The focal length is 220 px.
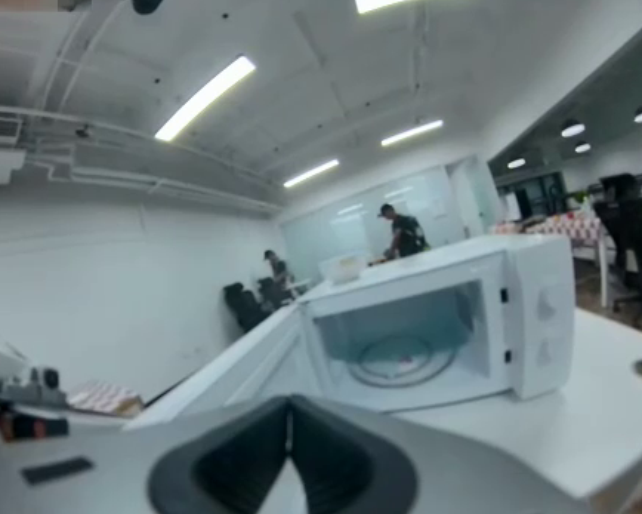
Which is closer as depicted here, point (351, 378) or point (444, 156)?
point (351, 378)

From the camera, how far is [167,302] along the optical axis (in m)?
2.66

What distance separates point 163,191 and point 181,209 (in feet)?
1.79

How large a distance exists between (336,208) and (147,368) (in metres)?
5.11

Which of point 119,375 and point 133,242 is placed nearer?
point 119,375

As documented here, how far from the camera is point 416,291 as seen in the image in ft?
1.08

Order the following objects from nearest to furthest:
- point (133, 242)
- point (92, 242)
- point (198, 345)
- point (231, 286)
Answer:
point (92, 242) < point (133, 242) < point (198, 345) < point (231, 286)

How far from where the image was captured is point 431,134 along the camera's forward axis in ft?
16.03

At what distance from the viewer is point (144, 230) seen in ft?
8.75

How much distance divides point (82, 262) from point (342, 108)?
5.05 metres

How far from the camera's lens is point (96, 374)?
148.1cm

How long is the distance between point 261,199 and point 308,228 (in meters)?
1.43

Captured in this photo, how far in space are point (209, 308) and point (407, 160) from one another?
5.32m

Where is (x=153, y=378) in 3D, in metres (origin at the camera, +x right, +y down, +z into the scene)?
(-2.087, 1.492, 2.050)

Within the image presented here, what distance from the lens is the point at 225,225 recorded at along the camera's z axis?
14.231 feet

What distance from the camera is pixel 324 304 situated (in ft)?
1.21

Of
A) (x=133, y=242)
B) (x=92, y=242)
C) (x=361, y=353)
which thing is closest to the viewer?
(x=361, y=353)

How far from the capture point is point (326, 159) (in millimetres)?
5434

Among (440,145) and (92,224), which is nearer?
(92,224)

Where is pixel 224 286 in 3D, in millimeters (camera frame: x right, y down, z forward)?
(-1754, 515, 3763)

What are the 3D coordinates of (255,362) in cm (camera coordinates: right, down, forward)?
(-7.2, 11.6, 22.1)

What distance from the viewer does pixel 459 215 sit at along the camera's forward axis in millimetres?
4763

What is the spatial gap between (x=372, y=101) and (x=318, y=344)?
5.20m
